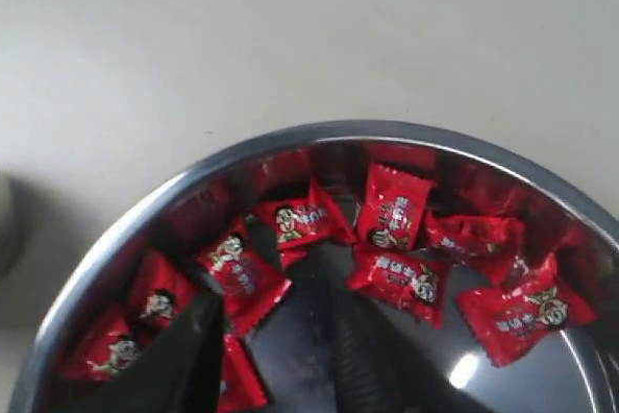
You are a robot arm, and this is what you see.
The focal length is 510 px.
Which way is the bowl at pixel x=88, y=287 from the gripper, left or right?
left
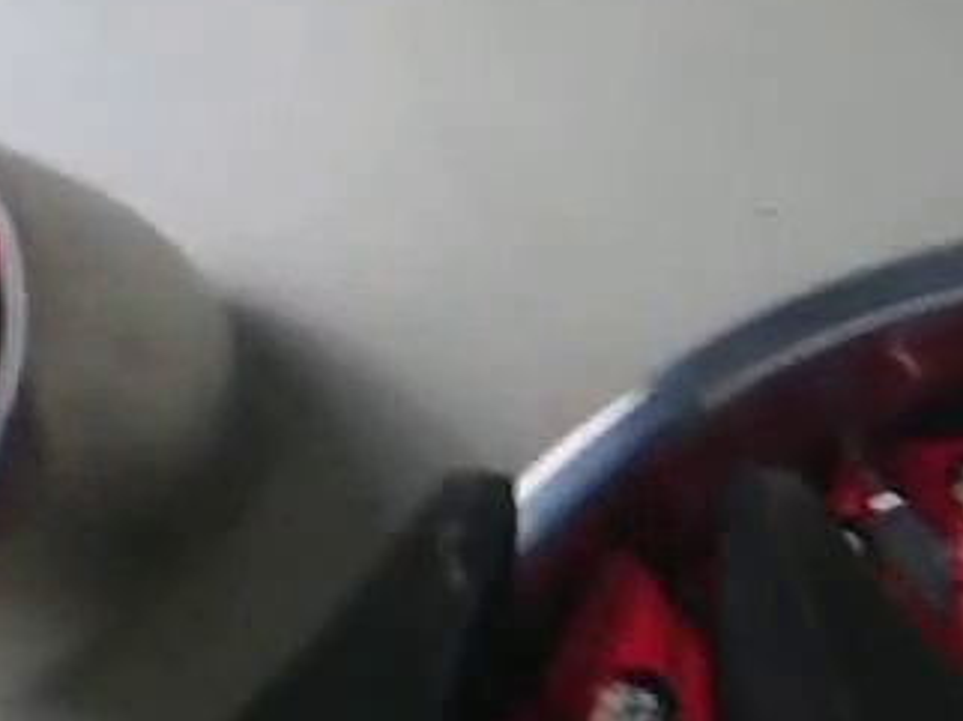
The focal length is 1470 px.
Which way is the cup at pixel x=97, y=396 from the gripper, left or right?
left
